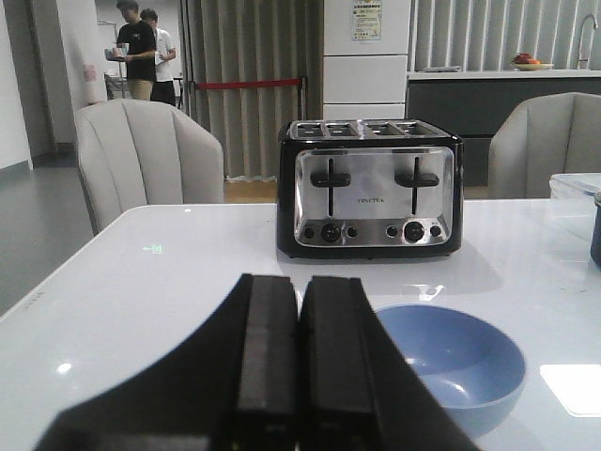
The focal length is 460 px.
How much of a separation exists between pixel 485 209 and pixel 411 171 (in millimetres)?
330

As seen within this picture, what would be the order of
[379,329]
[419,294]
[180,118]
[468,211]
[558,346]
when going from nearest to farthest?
[379,329]
[558,346]
[419,294]
[468,211]
[180,118]

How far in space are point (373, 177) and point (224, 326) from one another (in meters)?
0.547

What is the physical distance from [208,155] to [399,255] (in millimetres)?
1157

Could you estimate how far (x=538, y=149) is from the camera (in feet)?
5.485

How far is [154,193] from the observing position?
1676mm

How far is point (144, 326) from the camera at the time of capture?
50.4cm

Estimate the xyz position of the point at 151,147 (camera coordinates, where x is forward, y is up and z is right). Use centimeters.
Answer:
(164.2, 20.1, -53.2)

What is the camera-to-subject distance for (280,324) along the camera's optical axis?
0.094 metres

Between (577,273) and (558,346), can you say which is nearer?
(558,346)

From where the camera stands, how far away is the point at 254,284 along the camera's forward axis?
0.108m

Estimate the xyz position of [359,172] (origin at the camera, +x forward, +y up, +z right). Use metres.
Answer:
(0.619, 0.043, 0.078)

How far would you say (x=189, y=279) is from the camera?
61.3cm

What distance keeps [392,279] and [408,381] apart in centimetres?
53.8

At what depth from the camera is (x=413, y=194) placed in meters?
0.630

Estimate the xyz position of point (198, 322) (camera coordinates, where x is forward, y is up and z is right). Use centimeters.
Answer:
(50.9, -13.0, -11.3)

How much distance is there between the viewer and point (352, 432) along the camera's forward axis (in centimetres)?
6.9

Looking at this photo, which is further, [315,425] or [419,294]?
[419,294]

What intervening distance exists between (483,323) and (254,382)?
0.368 meters

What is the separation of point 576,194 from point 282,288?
77.1cm

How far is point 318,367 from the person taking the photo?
7.9 centimetres

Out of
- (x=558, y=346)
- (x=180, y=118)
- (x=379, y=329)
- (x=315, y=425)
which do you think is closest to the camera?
(x=315, y=425)

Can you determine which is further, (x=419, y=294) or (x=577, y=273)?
(x=577, y=273)
